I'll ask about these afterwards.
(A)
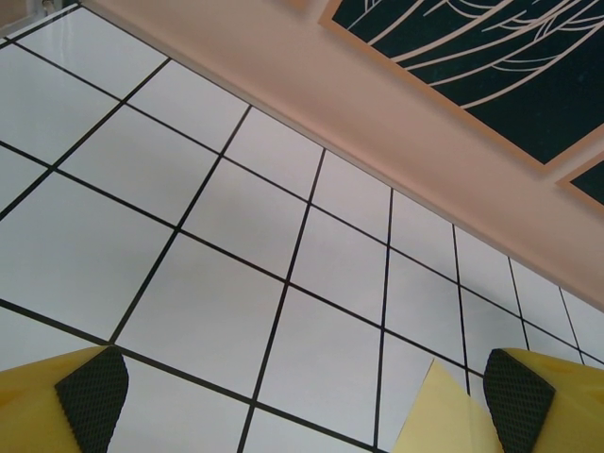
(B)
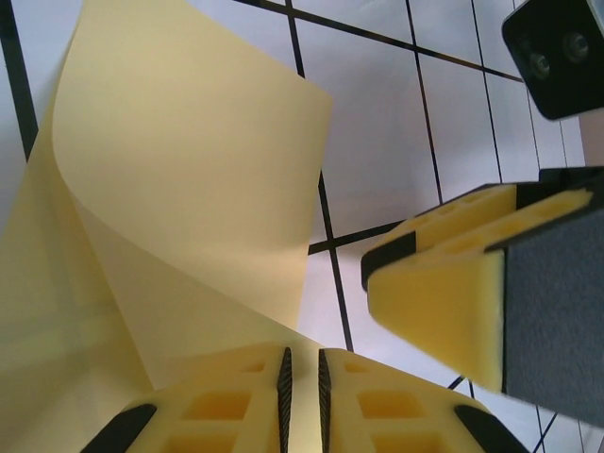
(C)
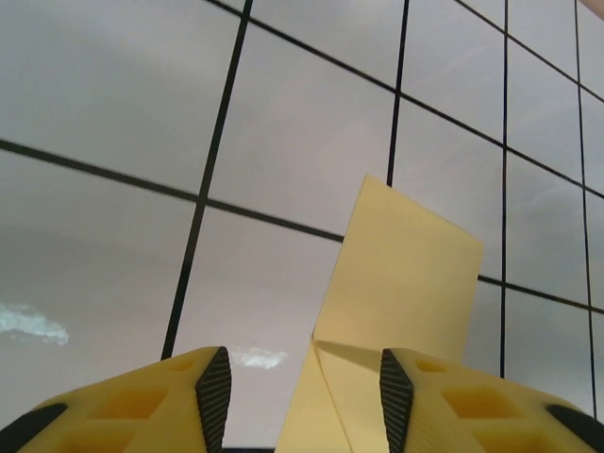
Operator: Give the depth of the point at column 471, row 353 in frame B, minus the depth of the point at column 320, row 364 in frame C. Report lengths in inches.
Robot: -3.3 inches.
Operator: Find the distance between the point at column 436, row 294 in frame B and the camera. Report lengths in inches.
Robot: 3.8 inches.
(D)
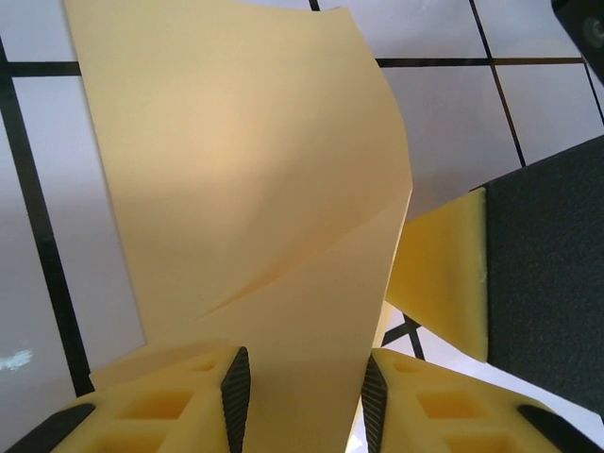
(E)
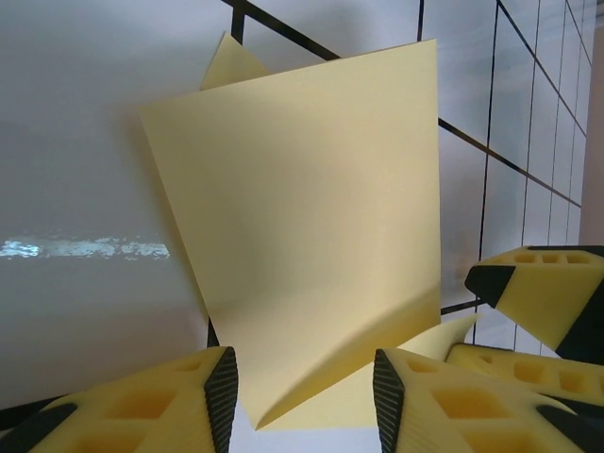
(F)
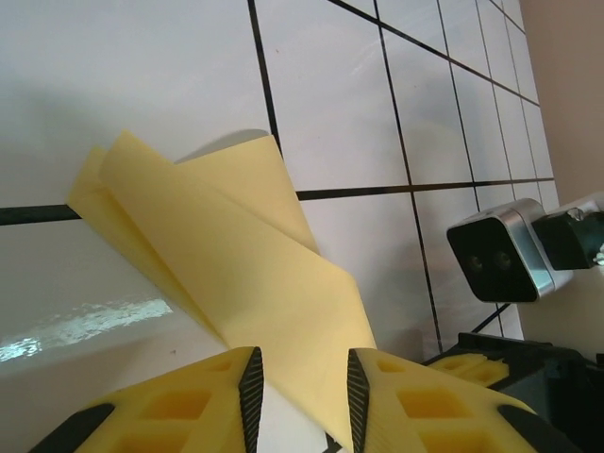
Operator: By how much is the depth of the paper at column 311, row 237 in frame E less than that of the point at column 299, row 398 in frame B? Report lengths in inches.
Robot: 0.9 inches.
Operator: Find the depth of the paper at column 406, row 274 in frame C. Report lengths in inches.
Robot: 8.2 inches.
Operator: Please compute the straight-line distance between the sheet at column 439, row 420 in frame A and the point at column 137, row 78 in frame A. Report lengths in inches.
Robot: 16.5 inches.
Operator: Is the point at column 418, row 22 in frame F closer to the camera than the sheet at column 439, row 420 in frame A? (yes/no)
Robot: Yes.
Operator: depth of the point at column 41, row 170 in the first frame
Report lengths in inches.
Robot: 10.6 inches.
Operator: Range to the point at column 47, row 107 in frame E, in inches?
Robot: 2.8 inches.
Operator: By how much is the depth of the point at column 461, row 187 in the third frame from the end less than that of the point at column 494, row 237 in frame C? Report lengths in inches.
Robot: 3.4 inches.
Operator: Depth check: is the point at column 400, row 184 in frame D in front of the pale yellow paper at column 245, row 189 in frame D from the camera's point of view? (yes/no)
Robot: No.
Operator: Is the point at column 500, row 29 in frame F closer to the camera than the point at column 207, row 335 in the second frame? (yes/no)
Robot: No.
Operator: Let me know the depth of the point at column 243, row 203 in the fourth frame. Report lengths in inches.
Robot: 4.4 inches.
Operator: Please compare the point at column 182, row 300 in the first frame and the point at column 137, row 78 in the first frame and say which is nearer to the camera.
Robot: The point at column 182, row 300 in the first frame.
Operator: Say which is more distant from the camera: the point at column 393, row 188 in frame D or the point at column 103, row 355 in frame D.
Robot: The point at column 393, row 188 in frame D.
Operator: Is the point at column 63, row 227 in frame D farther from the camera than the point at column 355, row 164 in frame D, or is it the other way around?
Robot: The point at column 355, row 164 in frame D.
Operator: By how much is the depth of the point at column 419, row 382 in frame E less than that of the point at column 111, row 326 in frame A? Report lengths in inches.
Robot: 6.5 inches.
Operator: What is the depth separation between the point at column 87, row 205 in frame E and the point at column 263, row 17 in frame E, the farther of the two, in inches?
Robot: 1.2 inches.
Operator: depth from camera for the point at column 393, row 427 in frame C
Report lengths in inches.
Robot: 3.4 inches.
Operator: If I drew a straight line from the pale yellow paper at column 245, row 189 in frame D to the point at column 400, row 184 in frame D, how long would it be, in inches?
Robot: 2.4 inches.
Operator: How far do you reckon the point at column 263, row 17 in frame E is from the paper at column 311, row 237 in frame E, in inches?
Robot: 2.6 inches.
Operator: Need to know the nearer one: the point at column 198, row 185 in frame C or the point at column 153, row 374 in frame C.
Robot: The point at column 153, row 374 in frame C.
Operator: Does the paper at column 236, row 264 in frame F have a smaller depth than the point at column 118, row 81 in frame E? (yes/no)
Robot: No.
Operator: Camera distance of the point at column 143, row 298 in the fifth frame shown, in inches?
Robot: 3.4 inches.
